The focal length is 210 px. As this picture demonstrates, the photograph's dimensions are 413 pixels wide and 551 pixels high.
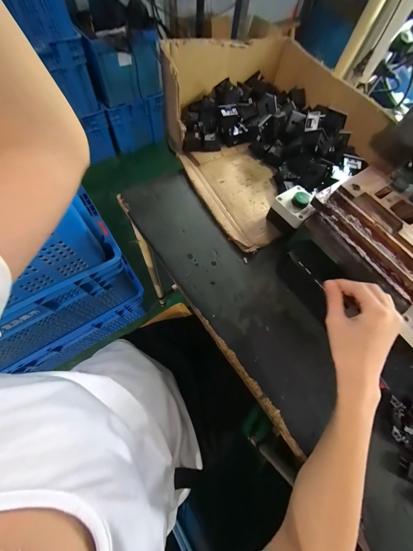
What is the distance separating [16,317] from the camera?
1.518 ft

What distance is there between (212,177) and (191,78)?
0.225 metres

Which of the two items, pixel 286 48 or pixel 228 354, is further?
pixel 286 48

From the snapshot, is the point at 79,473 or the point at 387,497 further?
the point at 387,497

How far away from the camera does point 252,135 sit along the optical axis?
46.8 cm

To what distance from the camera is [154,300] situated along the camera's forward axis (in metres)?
1.037

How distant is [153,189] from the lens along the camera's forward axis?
412 mm

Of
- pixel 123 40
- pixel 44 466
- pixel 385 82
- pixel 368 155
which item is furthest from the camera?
pixel 123 40

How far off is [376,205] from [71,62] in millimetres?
1299

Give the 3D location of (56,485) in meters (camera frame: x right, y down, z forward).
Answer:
(-0.119, 0.166, 0.163)

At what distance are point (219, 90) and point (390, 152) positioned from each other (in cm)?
39.1

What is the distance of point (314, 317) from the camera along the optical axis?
34.4 centimetres

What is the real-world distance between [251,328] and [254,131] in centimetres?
42.8

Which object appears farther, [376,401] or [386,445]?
[386,445]

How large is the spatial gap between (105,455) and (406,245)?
444 millimetres

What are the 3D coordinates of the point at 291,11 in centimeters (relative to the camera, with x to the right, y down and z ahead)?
(66.5, -205.2, 160.2)

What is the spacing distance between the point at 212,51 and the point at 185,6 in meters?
1.427

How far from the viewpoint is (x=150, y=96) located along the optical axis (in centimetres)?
123.9

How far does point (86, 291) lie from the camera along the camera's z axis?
1.799ft

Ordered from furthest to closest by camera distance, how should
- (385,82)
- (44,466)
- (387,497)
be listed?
(385,82) → (387,497) → (44,466)

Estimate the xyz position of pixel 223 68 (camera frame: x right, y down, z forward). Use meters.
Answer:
(0.039, -0.466, 0.465)

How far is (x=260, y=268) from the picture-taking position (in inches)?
14.77

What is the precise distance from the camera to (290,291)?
36.1cm
